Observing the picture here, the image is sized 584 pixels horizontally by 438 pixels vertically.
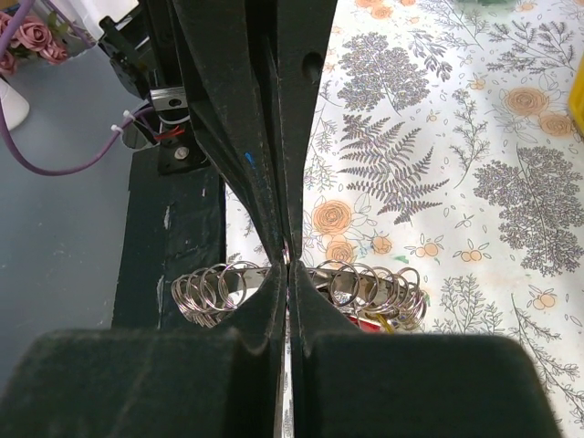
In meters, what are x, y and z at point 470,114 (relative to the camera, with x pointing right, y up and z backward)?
(0.190, 0.116, -0.379)

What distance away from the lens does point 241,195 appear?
0.546ft

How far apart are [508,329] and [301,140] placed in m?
0.245

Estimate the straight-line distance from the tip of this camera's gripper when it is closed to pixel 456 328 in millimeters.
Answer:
202

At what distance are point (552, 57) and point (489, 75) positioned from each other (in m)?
0.067

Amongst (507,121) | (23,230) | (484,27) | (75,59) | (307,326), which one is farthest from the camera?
(75,59)

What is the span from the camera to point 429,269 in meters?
0.313

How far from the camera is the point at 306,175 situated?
0.393m

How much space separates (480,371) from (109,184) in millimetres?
508

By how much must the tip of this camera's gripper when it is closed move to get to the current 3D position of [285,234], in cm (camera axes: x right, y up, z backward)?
(-0.2, 1.5, 0.1)

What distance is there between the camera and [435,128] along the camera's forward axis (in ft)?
1.254

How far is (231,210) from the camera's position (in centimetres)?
39.4

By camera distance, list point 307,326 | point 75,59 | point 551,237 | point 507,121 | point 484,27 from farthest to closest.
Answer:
1. point 75,59
2. point 484,27
3. point 507,121
4. point 551,237
5. point 307,326

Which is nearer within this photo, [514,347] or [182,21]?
[514,347]

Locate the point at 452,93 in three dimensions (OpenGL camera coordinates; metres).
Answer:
(0.179, 0.145, -0.399)

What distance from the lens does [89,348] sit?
0.033 metres

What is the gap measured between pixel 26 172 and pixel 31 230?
0.386 ft

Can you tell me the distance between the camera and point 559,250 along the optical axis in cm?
29.4

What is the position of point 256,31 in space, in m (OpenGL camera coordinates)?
(-0.012, 0.063, -0.118)

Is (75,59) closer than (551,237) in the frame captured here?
No

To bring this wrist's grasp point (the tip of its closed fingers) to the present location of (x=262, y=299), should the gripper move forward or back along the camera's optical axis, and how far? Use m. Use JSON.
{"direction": "back", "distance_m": 0.050}

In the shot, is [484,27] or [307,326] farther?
[484,27]

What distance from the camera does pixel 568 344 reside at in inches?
10.33

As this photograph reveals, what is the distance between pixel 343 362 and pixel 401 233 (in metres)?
0.318

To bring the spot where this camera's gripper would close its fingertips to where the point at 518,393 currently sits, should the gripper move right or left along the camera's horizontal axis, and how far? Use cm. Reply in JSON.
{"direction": "right", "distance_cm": 2.0}

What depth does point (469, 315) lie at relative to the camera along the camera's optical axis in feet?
0.945

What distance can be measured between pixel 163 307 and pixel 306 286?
0.957ft
